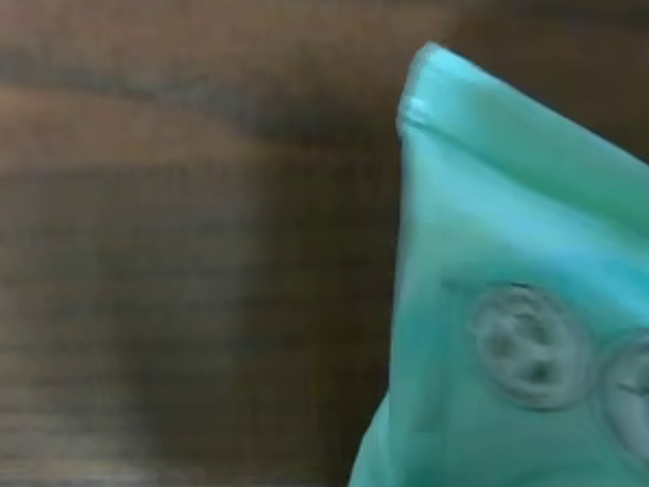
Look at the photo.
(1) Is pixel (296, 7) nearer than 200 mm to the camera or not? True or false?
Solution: True.
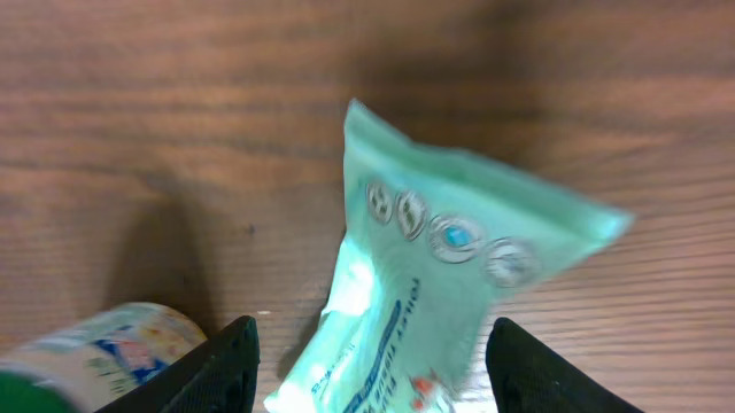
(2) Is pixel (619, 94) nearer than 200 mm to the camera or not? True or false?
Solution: True.
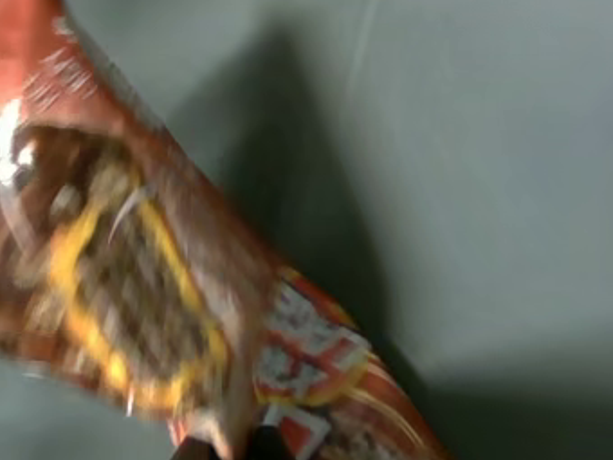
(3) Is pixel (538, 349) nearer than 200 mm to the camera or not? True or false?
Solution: True.
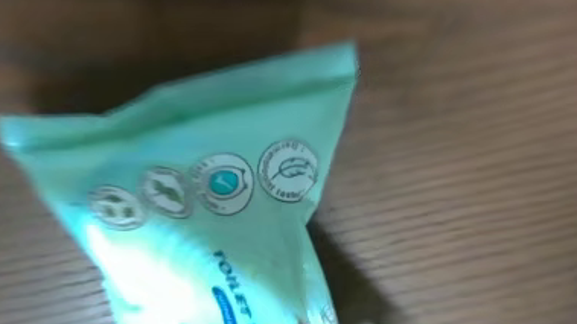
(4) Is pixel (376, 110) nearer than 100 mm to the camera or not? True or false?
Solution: False.
